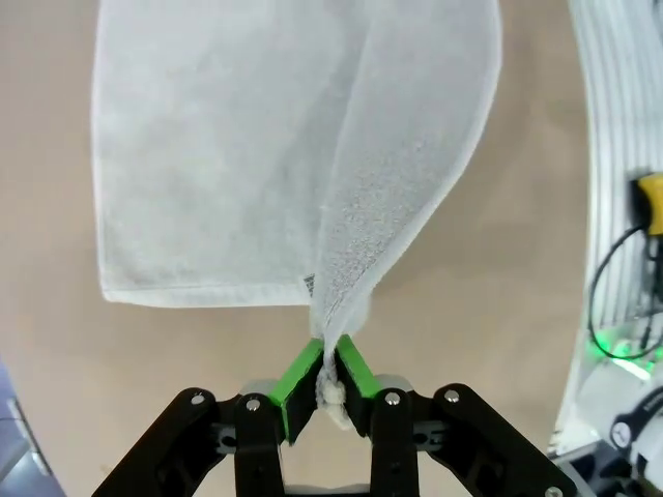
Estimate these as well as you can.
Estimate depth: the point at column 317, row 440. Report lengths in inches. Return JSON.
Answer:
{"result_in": 12.4}
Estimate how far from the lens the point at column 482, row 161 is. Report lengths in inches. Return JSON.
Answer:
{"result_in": 10.4}
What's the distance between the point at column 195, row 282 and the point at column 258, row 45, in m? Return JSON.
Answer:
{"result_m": 0.185}
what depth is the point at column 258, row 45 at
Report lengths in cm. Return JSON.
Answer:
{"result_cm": 24.1}
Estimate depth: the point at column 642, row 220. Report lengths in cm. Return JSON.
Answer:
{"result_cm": 41.3}
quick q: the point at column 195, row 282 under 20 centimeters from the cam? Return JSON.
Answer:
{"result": false}
